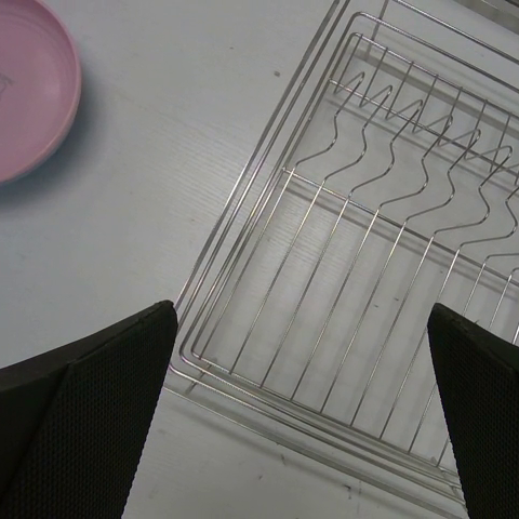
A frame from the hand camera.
Query: Relative to my gripper, is the pink plate at 27,70 on the left or the right? Reply in plain English.
Result: The side of the gripper that the pink plate at 27,70 is on is the left.
Query: How much more forward travel do the fingers need to be level with the pink plate at 27,70? Reply in plain English.
Result: Along the tool axis, the pink plate at 27,70 sits beyond the tool tip by 332 mm.
